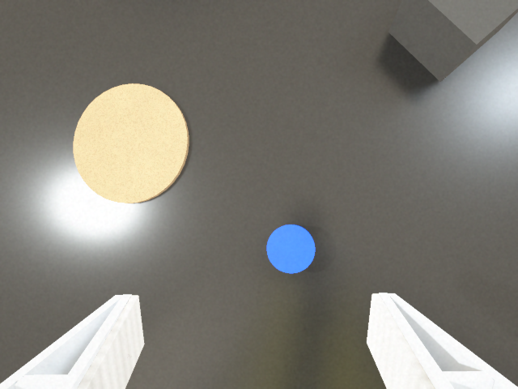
<question>How close are the fingertips to the coaster at column 130, row 143, distance-wise (mm)?</question>
<answer>I estimate 230 mm.</answer>
<question>What translation of the gripper, in its own frame, lands the fingertips on the block (mm)?</question>
<answer>I'd say 115 mm to the right, 81 mm up and 159 mm forward.</answer>
<question>Determine if the end effector, advanced 100 mm along its pointing direction, would still be short of the cap at column 290, row 249.</question>
<answer>yep</answer>
<question>Relative to my gripper, is the cap at column 290, row 249 on the left or the right?</question>
<answer>right</answer>
<question>teleop check: sideways distance from claw to the point at column 181, row 223 (mm)?</question>
<answer>57 mm to the left, roughly.</answer>
<question>wrist camera vertical offset from the gripper's centerline to the point at column 418, row 67
Give it in mm.</question>
<answer>Moving 62 mm up aligns it.</answer>
<question>How far ahead of your fingertips is the point at column 418, row 67, counting only the way the gripper faces (mm)?</question>
<answer>Close to 201 mm.</answer>
<question>If the gripper moves 70 mm in the direction it points, is it still short of the point at column 508, row 275, or not?</question>
<answer>yep</answer>
